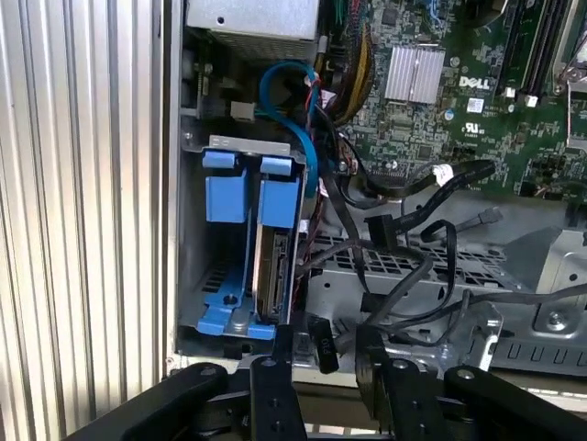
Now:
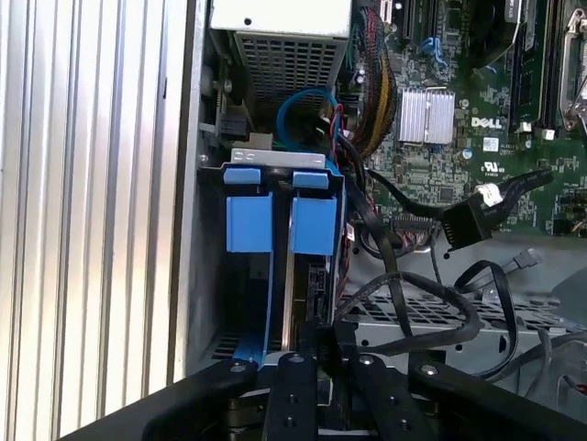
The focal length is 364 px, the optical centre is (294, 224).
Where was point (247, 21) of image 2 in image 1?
[220, 20]
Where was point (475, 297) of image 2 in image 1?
[441, 244]
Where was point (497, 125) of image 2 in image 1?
[485, 86]
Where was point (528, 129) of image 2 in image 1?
[512, 94]
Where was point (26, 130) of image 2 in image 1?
[29, 67]
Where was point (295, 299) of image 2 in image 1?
[263, 258]
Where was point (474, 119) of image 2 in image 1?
[463, 79]
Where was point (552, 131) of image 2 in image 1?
[535, 98]
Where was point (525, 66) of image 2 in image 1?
[522, 25]
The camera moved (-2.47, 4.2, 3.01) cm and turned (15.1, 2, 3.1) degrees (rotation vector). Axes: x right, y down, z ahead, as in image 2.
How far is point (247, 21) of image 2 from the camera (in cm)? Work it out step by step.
In image 1: (220, 20)
Lens distortion: small
Without the rotation = (220, 20) rotated by (-15.1, -2, -3.1) degrees = (207, 135)
Parallax in y = 135 - 21 = 114 px
Pixels from centre = 135 - 224 = -89 px
Depth = (focal length * move down - pixels from centre * move ahead) / parallax = (364 * 4.2 - (-89) * 3.01) / 114 = (1528.8 - (-267.89)) / 114 = 1796.69 / 114 = 15.8 cm
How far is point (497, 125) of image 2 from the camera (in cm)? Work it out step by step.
In image 1: (485, 86)
Lens distortion: small
Without the rotation = (485, 86) rotated by (-15.1, -2, -3.1) degrees = (453, 180)
Parallax in y = 180 - 125 = 55 px
Pixels from centre = 180 - 224 = -44 px
Depth = (focal length * move down - pixels from centre * move ahead) / parallax = (364 * 4.2 - (-44) * 3.01) / 55 = (1528.8 - (-132.44)) / 55 = 1661.24 / 55 = 30.2 cm
